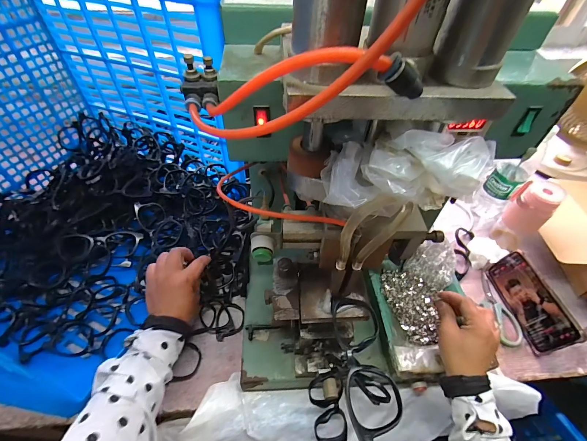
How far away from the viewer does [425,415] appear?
443 millimetres

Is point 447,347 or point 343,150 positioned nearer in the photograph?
point 343,150

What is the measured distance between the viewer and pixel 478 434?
12.86 inches

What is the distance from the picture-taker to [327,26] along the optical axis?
0.484 feet

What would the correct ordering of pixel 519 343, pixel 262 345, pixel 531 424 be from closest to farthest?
pixel 262 345 < pixel 519 343 < pixel 531 424

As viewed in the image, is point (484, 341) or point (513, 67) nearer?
point (513, 67)

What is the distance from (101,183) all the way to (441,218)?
0.765 m

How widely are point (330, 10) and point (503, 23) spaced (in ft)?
0.298

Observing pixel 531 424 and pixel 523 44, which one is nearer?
pixel 523 44

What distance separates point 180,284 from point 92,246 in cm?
22.3

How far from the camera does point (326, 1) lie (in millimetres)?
140

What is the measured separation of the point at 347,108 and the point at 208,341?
0.441 metres

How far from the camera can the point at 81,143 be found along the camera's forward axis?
65.3 centimetres

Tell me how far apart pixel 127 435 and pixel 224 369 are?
0.173 m

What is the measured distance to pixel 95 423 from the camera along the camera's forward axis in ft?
0.912

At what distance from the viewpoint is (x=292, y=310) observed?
330mm

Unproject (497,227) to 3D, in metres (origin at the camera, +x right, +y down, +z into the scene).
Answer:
(0.458, 0.016, 0.648)

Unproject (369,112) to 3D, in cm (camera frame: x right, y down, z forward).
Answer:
(4.3, -6.1, 16.5)

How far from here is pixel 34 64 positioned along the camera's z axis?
1.768ft

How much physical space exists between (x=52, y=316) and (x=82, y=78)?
0.486 m

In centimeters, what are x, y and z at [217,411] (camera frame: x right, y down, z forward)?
(-10.3, 25.9, 39.2)

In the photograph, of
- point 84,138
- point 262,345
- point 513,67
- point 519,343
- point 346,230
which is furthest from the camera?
point 84,138

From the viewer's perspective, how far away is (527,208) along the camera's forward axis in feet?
1.850
